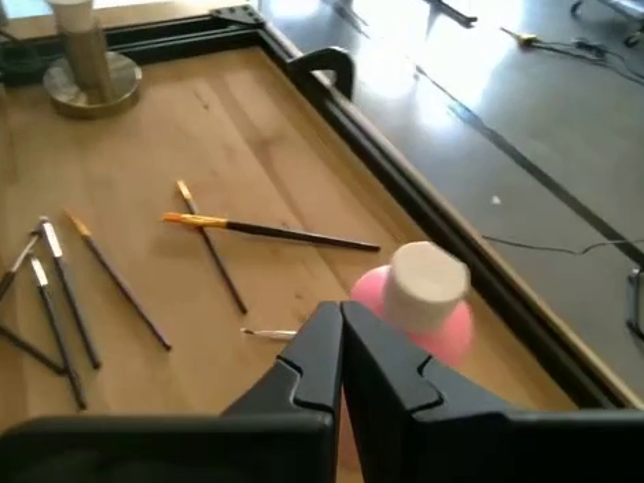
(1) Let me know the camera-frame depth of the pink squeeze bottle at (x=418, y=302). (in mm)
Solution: 149 mm from the camera.
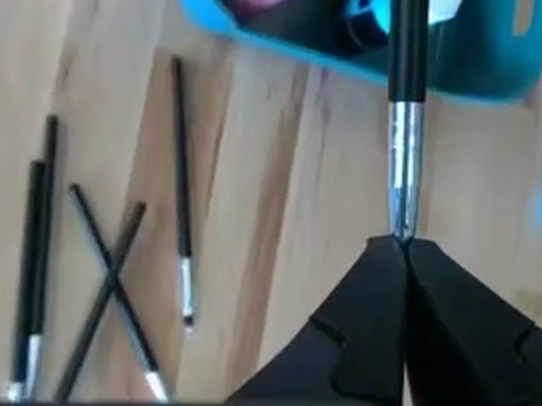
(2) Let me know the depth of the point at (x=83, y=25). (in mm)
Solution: 328 mm from the camera.
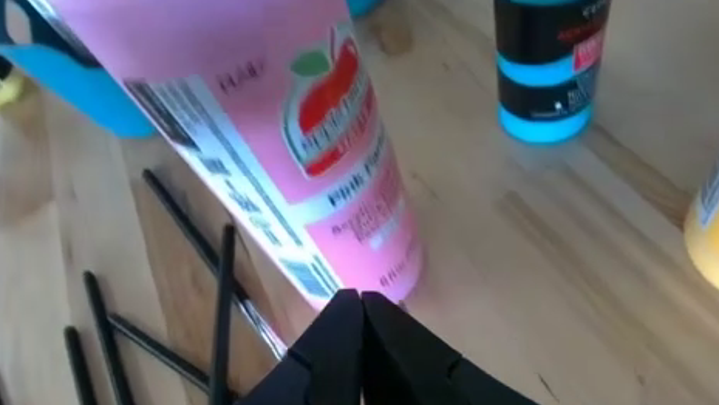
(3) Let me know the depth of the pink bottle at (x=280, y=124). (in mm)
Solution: 98 mm from the camera.
